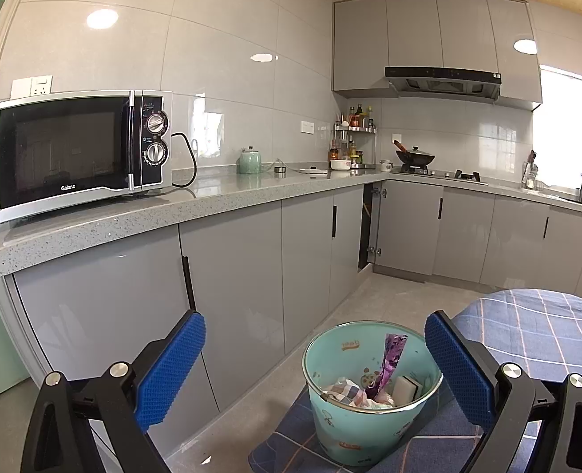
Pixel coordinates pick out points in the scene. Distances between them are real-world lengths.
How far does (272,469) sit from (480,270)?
6.090 feet

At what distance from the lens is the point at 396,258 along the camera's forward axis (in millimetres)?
1973

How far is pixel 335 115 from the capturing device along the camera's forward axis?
2.295 m

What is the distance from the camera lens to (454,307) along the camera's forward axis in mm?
1550

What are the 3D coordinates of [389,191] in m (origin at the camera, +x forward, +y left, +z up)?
(1.883, -0.711, 0.331)

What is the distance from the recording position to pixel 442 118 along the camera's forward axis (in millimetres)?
1979

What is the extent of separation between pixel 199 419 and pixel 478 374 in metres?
0.919

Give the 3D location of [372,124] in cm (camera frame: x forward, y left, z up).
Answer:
(228.6, -72.8, 102.9)

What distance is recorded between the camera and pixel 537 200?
125.8 cm

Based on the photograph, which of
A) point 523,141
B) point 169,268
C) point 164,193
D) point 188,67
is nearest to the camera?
point 169,268

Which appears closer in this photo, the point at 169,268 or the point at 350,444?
the point at 350,444

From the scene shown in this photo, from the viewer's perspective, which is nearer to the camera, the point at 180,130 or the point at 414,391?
the point at 414,391

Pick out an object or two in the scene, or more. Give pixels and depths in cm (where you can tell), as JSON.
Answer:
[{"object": "teal trash bin", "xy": [370, 425], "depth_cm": 29.4}, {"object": "purple wrapper", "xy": [392, 363], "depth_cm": 44.3}, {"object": "green teapot", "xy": [250, 163], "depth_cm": 141.1}, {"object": "stove", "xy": [438, 173]}, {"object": "blue checked tablecloth", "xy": [549, 336]}, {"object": "grey counter", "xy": [207, 203], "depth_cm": 62.0}]

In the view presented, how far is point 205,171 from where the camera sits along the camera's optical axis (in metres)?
1.309

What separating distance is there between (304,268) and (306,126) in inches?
50.67

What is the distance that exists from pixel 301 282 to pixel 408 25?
220.9 centimetres

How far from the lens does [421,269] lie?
187.9 centimetres

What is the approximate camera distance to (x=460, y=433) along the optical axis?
0.220 metres
